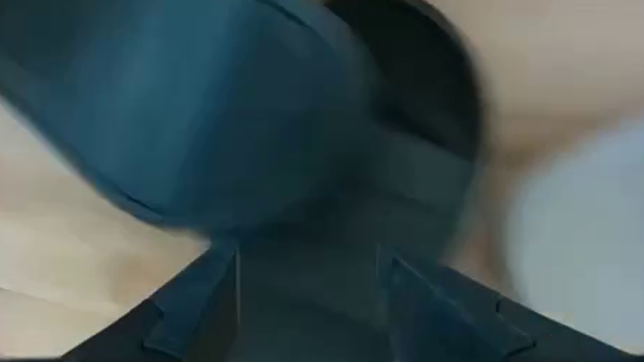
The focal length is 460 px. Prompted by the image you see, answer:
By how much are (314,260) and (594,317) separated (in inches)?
4.84

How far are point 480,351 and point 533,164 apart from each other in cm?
15.6

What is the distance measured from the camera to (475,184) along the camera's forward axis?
0.682 ft

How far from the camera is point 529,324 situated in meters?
0.071

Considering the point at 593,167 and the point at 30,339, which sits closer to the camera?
the point at 593,167

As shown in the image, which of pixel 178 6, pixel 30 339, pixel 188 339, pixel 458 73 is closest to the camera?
pixel 188 339

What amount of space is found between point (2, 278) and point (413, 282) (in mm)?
286

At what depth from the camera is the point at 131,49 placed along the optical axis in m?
0.169

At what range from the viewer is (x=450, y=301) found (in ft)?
0.253

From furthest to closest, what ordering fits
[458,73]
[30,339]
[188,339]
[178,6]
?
[30,339], [458,73], [178,6], [188,339]

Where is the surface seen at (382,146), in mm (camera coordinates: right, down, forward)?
(25, -15, 202)

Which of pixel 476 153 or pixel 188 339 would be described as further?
pixel 476 153

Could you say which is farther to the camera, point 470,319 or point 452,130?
point 452,130

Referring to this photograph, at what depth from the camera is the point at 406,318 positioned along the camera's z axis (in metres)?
0.093

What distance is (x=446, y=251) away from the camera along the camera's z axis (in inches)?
8.37

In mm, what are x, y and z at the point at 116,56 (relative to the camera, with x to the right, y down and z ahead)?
(-80, -48, 171)

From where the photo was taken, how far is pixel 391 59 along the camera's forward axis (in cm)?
19.7

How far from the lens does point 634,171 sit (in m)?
0.199

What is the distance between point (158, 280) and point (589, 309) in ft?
0.681

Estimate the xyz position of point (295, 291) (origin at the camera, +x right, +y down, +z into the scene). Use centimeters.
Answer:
(-1.3, 5.1, 21.4)

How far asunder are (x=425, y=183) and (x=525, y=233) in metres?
0.049

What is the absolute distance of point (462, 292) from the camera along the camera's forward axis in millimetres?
81

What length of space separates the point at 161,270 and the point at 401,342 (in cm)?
18.3
